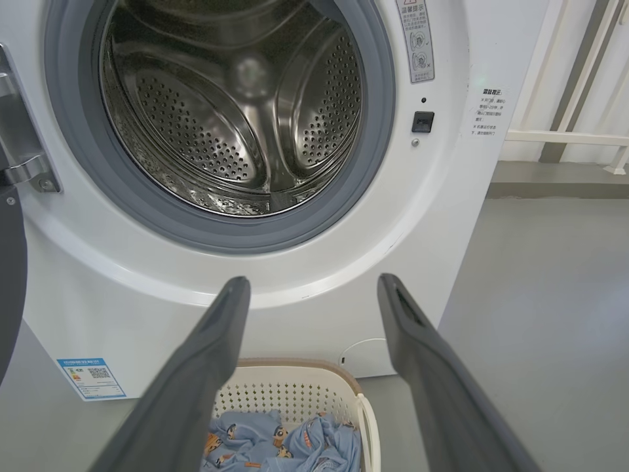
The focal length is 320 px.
**Are the camera and the spot at (555, 271) more than 65 inches apart?**
no

**Am I right that the spot at (421, 56) is closer to the camera than the spot at (338, 243), or not?**
yes

**Looking at this photo, what's the depth of the spot at (578, 396)? Tell me briefly.**
The depth of the spot at (578, 396) is 22.2 inches.

**Of the spot at (608, 276) and the spot at (523, 58), which sits deeper in the scene? Answer in a sentence.**
Between the spot at (608, 276) and the spot at (523, 58), the more distant from the lens is the spot at (608, 276).

**Distance of the spot at (105, 139) from camera < 8 inches?**
no

